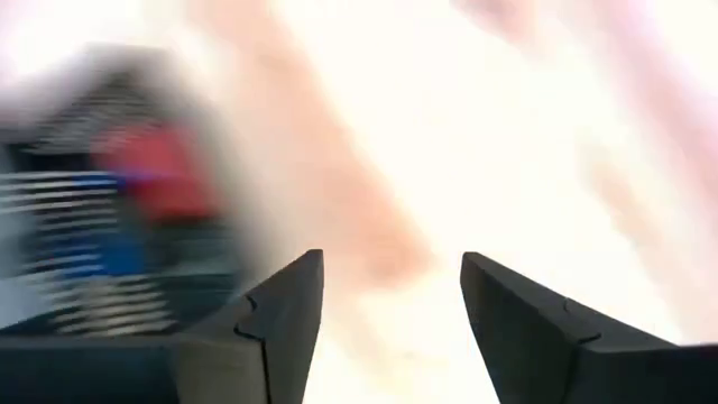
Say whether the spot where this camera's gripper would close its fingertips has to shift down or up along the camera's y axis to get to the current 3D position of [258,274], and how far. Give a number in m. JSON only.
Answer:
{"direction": "down", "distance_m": 0.027}

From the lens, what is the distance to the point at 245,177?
24.0 centimetres

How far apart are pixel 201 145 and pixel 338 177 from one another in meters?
0.095

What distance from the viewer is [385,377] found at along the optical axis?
223 mm

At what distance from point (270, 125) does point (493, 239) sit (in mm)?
156

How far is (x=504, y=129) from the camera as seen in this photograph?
20.8 cm

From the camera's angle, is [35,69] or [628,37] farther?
[35,69]

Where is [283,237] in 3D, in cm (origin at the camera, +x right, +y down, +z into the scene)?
(-4.9, 2.1, 23.6)

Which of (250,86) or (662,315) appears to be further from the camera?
(250,86)

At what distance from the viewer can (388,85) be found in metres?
0.222

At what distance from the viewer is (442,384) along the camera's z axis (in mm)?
216

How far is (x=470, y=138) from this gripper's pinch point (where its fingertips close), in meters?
0.130

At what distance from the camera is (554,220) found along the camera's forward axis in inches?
7.99

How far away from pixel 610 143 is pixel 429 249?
11.5 centimetres

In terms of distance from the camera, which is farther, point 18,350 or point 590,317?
point 590,317

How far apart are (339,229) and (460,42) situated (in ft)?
0.438

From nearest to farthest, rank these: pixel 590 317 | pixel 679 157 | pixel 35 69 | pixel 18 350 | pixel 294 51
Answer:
pixel 18 350
pixel 590 317
pixel 679 157
pixel 294 51
pixel 35 69

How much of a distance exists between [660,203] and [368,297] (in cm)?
16.8

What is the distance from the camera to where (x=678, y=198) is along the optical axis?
0.624 feet

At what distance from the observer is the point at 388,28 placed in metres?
0.222

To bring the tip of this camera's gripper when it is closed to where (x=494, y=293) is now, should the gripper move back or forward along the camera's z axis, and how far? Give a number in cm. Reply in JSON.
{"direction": "back", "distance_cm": 2.5}

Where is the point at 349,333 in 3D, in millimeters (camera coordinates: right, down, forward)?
(-6, 81, 228)

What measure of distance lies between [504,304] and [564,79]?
0.173 metres

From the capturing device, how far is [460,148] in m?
0.214

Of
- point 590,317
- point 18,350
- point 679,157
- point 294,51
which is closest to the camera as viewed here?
point 18,350

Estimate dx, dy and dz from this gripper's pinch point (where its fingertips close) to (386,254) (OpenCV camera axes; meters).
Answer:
(0.006, 0.012, 0.114)

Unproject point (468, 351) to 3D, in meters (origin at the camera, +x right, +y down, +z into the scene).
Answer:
(0.064, 0.086, 0.213)
